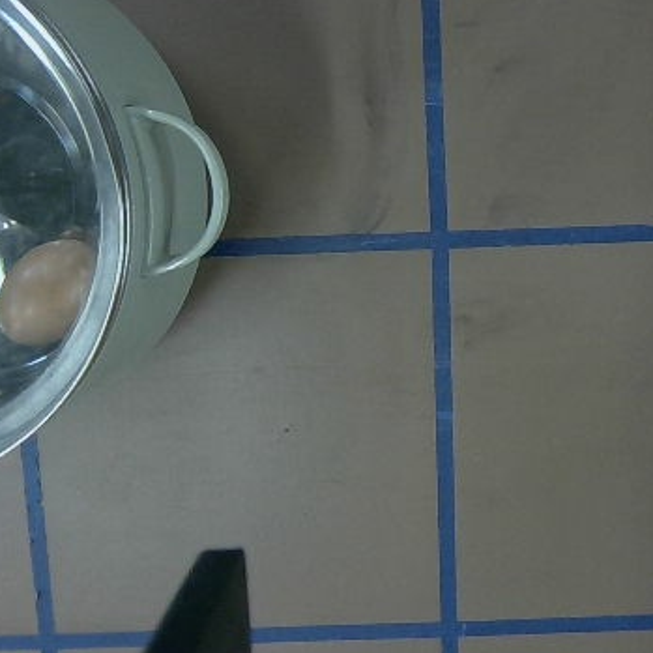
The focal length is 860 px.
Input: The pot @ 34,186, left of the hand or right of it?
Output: Hmm, left.
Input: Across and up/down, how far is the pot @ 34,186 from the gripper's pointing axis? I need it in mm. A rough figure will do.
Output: The alignment correction needed for the pot @ 34,186 in the gripper's own frame is 223 mm left and 61 mm up.
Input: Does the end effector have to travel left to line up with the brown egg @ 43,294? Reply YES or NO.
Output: YES.
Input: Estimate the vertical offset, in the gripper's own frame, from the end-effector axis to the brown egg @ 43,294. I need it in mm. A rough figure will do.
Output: Approximately 9 mm up.
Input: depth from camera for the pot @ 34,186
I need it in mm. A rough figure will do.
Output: The camera is 448 mm from the pot @ 34,186.
